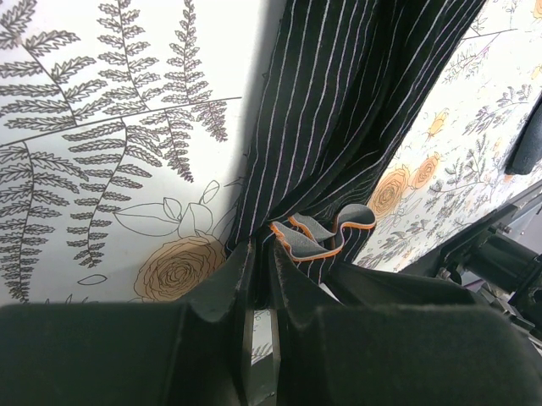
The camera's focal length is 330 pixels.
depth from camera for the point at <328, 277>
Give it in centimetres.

approx. 16.1 cm

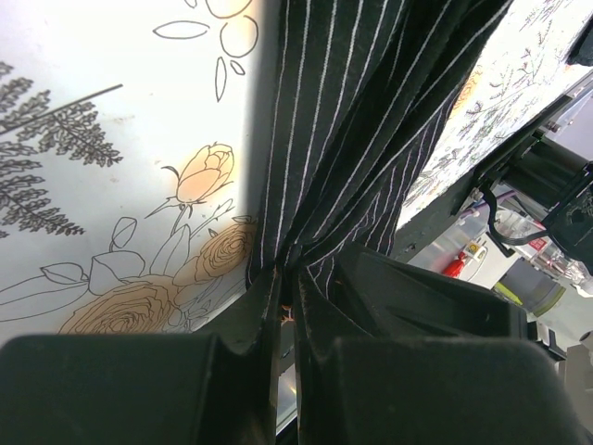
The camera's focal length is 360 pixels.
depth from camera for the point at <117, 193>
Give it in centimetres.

approx. 8.1 cm

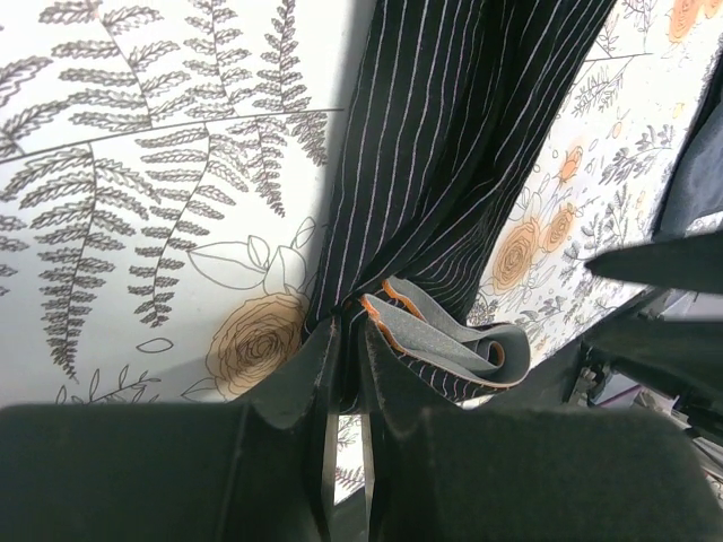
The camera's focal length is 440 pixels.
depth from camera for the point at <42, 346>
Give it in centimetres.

approx. 10.1 cm

